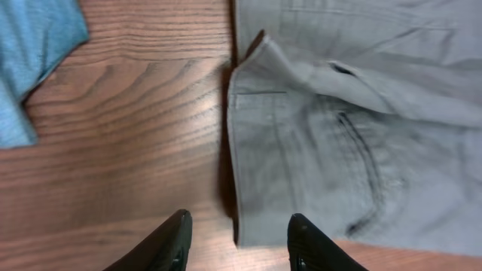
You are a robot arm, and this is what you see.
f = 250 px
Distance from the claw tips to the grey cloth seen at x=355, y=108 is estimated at 7.3 inches.
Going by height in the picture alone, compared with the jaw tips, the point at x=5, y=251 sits lower.
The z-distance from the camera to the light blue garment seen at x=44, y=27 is 6.3 inches.
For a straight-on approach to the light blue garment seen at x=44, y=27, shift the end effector 5.1 inches to the left and 2.6 inches up.
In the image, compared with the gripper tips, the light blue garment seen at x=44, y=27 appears higher.
